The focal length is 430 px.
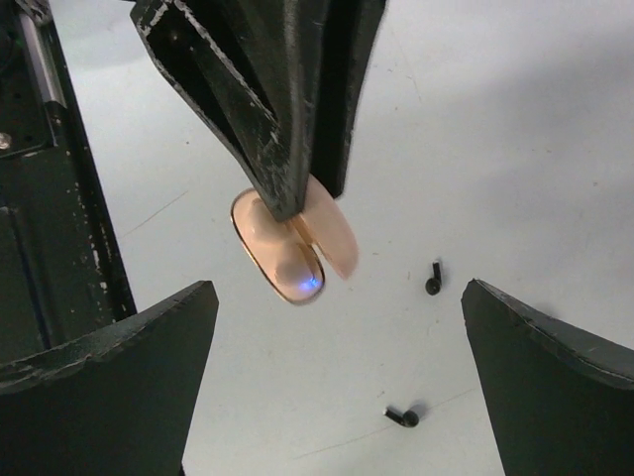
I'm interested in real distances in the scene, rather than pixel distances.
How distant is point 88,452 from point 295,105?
104 millimetres

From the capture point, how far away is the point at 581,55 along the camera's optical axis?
1.383 ft

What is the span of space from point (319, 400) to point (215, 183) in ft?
0.716

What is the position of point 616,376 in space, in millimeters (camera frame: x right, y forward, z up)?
(48, 65, -22)

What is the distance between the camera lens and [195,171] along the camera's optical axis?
0.400 meters

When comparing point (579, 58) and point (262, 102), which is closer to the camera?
point (262, 102)

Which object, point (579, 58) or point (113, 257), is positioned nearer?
point (113, 257)

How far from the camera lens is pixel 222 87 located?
0.491 ft

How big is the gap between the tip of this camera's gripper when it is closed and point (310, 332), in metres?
0.249

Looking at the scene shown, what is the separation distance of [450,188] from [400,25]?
17.1cm

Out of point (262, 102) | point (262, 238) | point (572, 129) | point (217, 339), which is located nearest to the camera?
point (262, 102)

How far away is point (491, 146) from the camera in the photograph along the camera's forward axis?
410 millimetres

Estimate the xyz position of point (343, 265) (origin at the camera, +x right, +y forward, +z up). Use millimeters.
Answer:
(10, 163, -10)

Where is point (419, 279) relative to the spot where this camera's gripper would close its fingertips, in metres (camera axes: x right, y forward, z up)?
(0.088, 0.246, -0.021)

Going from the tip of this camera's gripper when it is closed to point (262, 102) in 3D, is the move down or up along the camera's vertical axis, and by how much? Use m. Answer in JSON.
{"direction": "up", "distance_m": 0.062}

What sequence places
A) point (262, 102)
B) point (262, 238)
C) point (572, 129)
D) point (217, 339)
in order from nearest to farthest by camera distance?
point (262, 102), point (262, 238), point (217, 339), point (572, 129)

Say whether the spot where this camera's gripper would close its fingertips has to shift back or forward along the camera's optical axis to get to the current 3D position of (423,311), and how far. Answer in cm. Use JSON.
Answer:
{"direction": "forward", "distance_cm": 24.3}

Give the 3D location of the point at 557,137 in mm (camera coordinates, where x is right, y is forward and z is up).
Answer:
(241, 412, 101)

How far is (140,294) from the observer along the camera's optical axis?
38.8 centimetres

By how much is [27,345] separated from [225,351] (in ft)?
0.555

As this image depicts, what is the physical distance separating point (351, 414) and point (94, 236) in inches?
11.04

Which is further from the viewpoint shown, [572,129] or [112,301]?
[572,129]

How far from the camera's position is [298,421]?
380 mm

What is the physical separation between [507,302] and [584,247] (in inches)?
14.10

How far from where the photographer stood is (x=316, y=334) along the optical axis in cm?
38.8

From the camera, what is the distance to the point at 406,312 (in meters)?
0.392

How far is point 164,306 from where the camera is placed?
4.52 inches
